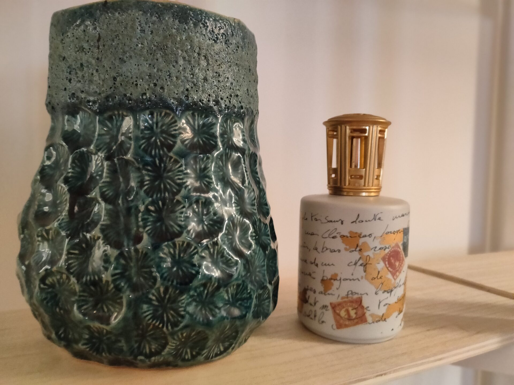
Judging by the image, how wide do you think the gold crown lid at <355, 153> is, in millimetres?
36 millimetres
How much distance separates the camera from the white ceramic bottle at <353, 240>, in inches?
13.2 inches
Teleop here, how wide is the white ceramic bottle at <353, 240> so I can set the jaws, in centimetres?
6.6 centimetres
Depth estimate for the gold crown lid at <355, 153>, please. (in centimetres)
35.3 centimetres
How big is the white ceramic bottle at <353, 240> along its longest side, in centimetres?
14.0 centimetres
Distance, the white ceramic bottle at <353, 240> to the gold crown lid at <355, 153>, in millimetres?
56 millimetres
